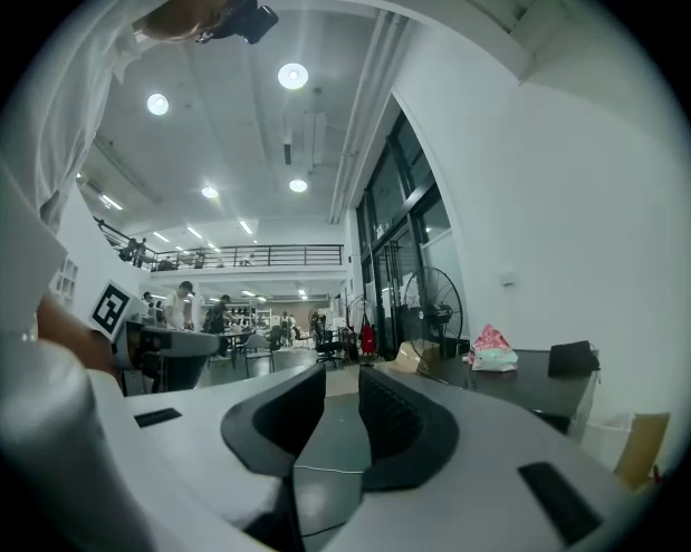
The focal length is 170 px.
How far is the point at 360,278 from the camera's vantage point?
5.183m

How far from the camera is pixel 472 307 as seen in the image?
116.3 cm

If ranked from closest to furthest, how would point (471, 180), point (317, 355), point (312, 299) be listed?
point (471, 180)
point (317, 355)
point (312, 299)

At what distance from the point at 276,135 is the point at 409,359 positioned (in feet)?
17.379

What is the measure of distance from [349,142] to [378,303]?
383.0 cm

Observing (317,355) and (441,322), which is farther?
(317,355)

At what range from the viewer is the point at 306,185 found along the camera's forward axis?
15.771 ft

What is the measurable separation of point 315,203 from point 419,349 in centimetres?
559.0

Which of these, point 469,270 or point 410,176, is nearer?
point 469,270

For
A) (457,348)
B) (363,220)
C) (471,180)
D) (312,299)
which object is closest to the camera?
(471,180)

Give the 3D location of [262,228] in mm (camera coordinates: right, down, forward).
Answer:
(-3106, -1817, 5999)

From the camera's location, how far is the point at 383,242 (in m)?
3.585

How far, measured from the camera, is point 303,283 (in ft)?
19.181

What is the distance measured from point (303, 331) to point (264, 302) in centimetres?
170.2

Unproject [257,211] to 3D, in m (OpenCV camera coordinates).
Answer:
(-3.236, -2.391, 5.718)

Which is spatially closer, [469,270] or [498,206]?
[498,206]

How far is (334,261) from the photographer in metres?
6.111

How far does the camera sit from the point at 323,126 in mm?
3190

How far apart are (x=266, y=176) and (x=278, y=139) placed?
1.279 meters

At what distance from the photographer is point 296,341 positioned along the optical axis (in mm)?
5380

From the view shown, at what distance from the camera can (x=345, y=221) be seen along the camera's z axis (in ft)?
19.722

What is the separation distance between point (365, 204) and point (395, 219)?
2189 millimetres

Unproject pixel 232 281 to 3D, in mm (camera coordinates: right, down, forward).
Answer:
(-3804, 172, 5197)
